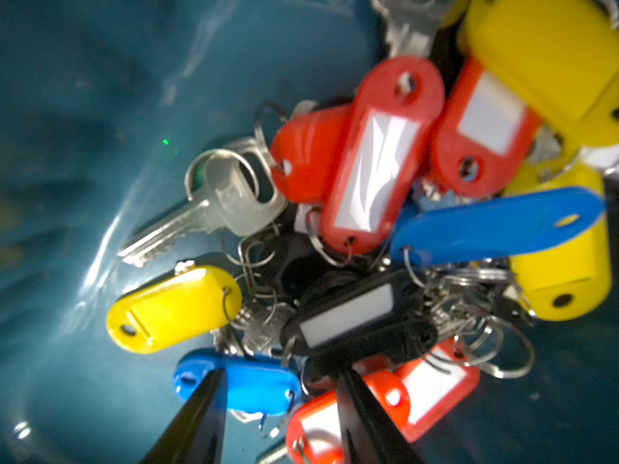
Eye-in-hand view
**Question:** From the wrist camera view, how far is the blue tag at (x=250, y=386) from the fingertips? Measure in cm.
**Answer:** 1.5cm

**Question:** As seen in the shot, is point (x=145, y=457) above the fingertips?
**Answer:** No

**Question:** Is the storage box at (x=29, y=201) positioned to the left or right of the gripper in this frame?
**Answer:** Left

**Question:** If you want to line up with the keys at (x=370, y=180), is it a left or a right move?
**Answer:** Right

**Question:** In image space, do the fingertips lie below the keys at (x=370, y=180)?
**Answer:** Yes

